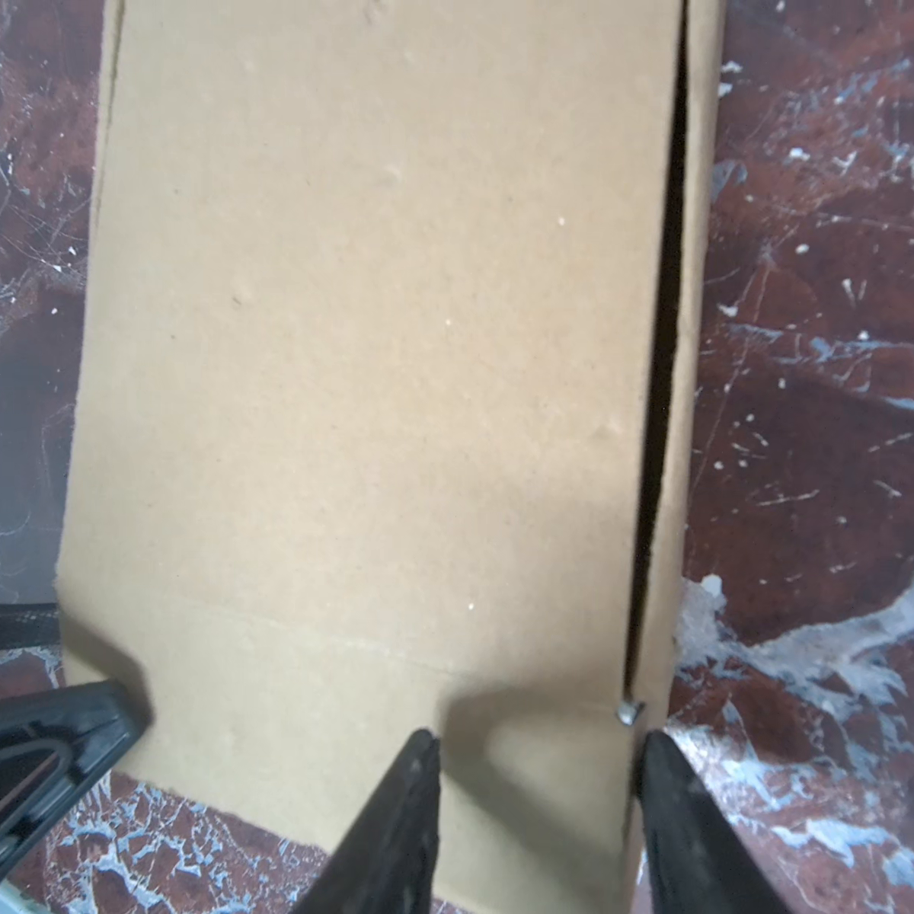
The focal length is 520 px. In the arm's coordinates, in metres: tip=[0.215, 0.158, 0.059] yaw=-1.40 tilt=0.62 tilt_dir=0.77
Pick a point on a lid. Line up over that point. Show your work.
Lid: at (374, 317)
Going straight down, the gripper lands at: (525, 756)
Offset right in the image: about -0.033 m
Offset up in the image: about 0.079 m
Image right, in the arm's axes = (cos(yaw), sin(yaw)) = (cos(-1.40), sin(-1.40)) = (0.170, -0.985)
Image up, in the arm's axes = (-sin(yaw), cos(yaw)) = (0.985, 0.170)
Move = offset right * image right + offset up * image up = -0.033 * (0.170, -0.985) + 0.079 * (0.985, 0.170) = (0.072, 0.046) m
Target = tip + move = (0.215, 0.158) + (0.072, 0.046) = (0.287, 0.204) m
Distance to move = sqrt(0.072^2 + 0.046^2) = 0.085 m
Lined up before moving (within 0.02 m)? 0.085 >= 0.02, so no
